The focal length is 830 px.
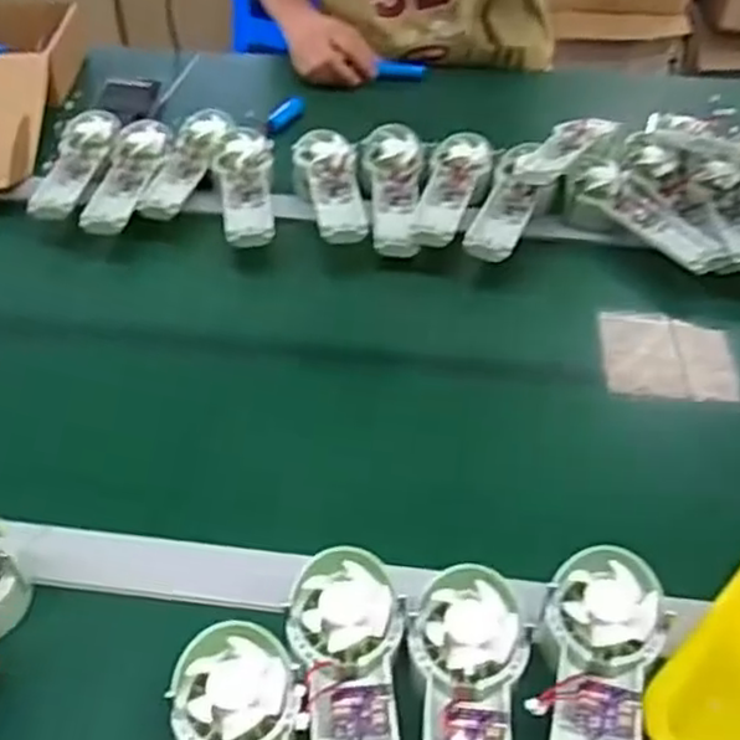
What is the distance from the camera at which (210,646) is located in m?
0.42

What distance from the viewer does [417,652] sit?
17.44 inches

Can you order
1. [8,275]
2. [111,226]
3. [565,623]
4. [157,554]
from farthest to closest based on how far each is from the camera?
1. [8,275]
2. [111,226]
3. [157,554]
4. [565,623]

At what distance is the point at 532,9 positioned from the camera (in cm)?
110.6

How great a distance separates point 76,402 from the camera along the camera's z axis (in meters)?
0.95

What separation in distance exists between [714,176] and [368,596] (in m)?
0.57

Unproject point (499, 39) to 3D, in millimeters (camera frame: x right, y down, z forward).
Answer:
(169, -430, 1069)

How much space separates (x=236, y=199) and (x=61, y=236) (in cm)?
17.3

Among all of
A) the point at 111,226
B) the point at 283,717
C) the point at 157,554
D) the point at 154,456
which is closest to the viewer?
the point at 283,717

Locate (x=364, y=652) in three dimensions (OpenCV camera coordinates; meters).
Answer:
(-0.003, 0.152, 0.446)

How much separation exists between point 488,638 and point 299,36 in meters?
0.84

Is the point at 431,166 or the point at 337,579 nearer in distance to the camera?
the point at 337,579

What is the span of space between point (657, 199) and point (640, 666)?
1.609 feet

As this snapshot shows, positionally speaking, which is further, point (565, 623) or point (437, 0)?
point (437, 0)

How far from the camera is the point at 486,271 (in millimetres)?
815

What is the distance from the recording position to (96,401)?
956 millimetres

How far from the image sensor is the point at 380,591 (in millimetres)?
447

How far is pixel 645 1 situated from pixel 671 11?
0.289 feet

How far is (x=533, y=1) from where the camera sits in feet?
3.60

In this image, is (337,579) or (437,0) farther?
(437,0)

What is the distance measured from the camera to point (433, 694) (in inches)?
16.86

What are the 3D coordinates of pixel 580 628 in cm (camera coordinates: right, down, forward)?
(11.5, 14.2, 45.4)

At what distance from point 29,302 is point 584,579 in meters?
0.64
